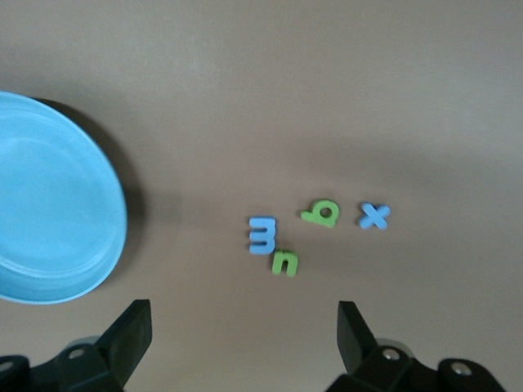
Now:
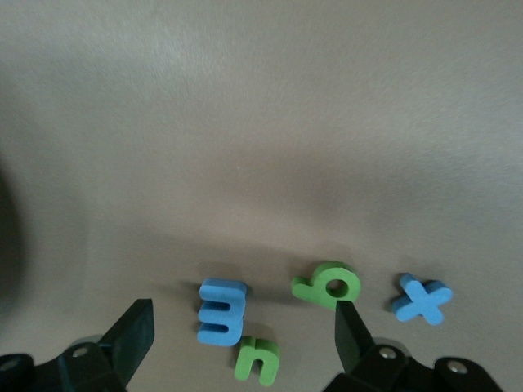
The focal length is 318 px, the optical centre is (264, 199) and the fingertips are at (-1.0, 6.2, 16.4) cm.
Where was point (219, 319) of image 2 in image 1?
[261, 238]
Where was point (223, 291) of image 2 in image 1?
[262, 221]
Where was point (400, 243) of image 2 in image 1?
[358, 184]
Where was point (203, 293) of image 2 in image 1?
[251, 224]
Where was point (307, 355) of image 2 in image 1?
[313, 255]
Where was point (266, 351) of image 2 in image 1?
[290, 254]
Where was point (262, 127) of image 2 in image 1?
[276, 127]
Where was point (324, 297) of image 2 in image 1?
[319, 218]
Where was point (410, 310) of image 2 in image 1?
[368, 222]
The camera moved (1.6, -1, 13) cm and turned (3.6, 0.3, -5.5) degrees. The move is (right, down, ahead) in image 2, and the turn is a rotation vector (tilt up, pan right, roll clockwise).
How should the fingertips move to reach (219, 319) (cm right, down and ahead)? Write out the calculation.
In image 1: (261, 238)
Lens distortion: small
With the camera's turn undone = (261, 238) rotated by (-3.6, -0.3, 5.5) degrees = (255, 258)
Disparity in y = 258 - 319 = -61 px
Pixels from centre = 258 - 199 = 59 px
Depth = (focal length * move down - pixels from centre * move ahead) / disparity = (318 * (-1) - 59 * 13) / (-61) = (-318 - 767) / (-61) = -1085 / (-61) = 17.8 cm
Right of the camera = (x - centre x) * depth / focal length = (219 - 264) * 17.8 / 318 = -2.5 cm
Down from the camera = (y - centre y) * depth / focal length = (319 - 199) * 17.8 / 318 = 6.7 cm
Offset = (right, down, depth) - fingertips = (-2.5, 6.7, 17.8) - (-1.0, 6.2, 16.4) = (-1.5, 0.5, 1.4) cm
If I closed now, would that point be between the fingertips? maybe
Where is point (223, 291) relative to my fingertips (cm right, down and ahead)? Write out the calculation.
In image 1: (262, 221)
Lens distortion: small
With the camera's turn undone = (262, 221) rotated by (-3.6, -0.3, 5.5) degrees = (257, 241)
Disparity in y = 241 - 291 = -50 px
Pixels from centre = 241 - 199 = 42 px
Depth = (focal length * move down - pixels from centre * move ahead) / disparity = (318 * (-1) - 42 * 13) / (-50) = (-318 - 546) / (-50) = -864 / (-50) = 17.3 cm
Right of the camera = (x - centre x) * depth / focal length = (223 - 264) * 17.3 / 318 = -2.2 cm
Down from the camera = (y - centre y) * depth / focal length = (291 - 199) * 17.3 / 318 = 5.0 cm
Offset = (right, down, depth) - fingertips = (-2.2, 5.0, 17.3) - (-1.0, 6.2, 16.4) = (-1.2, -1.2, 0.9) cm
If I closed now, would that point be between the fingertips? maybe
